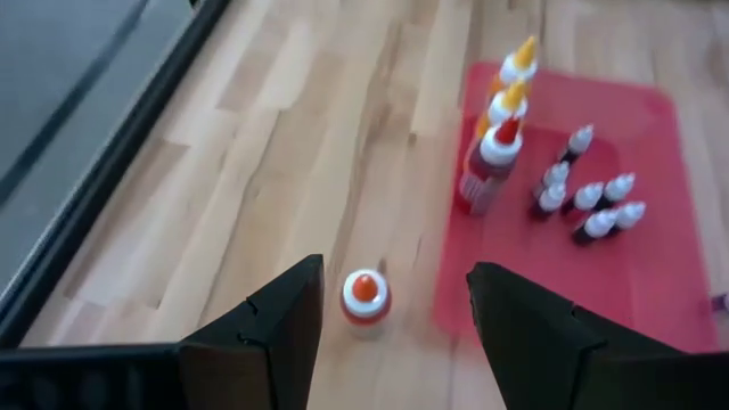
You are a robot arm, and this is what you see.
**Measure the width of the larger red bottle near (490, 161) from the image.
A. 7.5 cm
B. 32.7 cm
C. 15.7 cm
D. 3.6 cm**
D. 3.6 cm

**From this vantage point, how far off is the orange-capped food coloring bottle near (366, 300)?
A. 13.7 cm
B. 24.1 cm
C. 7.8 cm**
B. 24.1 cm

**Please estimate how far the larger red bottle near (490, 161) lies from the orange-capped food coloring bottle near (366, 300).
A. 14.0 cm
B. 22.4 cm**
A. 14.0 cm

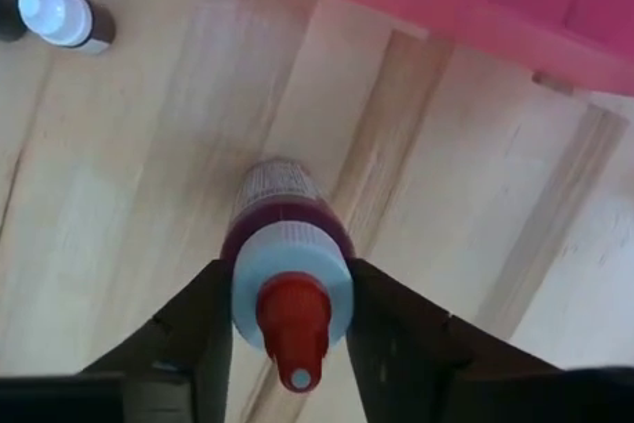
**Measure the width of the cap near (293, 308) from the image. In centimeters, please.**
1.2 cm

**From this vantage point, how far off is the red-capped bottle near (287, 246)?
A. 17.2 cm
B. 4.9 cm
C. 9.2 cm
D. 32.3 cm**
C. 9.2 cm

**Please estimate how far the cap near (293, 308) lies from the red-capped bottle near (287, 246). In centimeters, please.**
1.4 cm

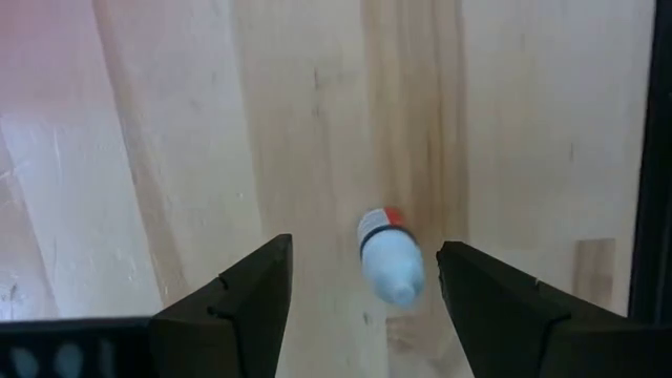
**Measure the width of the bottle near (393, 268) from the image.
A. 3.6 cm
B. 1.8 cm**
B. 1.8 cm

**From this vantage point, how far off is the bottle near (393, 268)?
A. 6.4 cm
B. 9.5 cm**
B. 9.5 cm

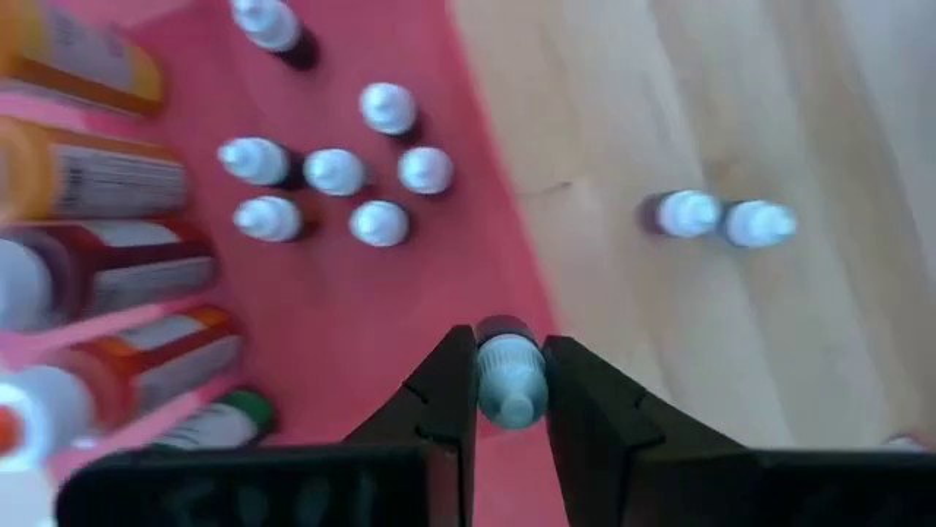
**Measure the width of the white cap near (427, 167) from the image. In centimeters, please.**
2.1 cm

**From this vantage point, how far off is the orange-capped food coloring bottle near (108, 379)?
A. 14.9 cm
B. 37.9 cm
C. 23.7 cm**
A. 14.9 cm

